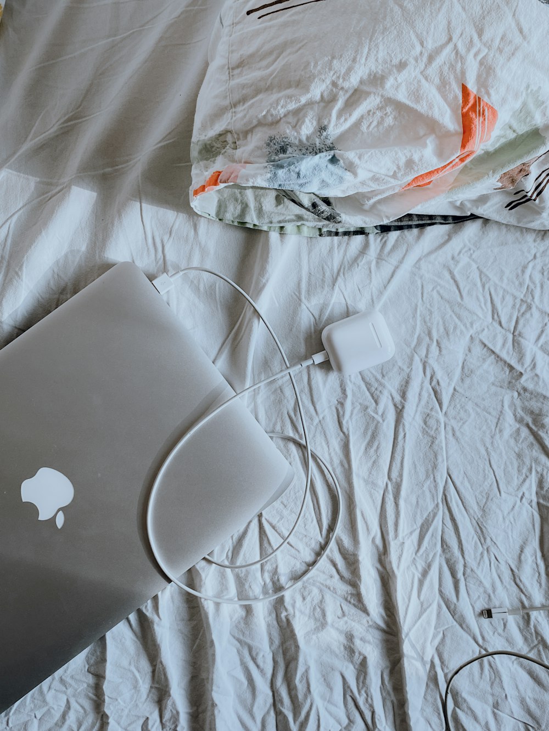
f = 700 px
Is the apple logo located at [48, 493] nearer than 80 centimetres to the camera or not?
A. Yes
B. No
A.
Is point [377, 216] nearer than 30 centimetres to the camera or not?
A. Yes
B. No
B.
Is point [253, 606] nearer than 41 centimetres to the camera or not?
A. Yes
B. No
B.
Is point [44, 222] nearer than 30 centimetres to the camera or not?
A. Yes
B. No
B.
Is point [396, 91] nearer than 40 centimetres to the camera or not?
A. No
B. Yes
A.
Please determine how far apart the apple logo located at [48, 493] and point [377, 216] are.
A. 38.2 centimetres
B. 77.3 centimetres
A.
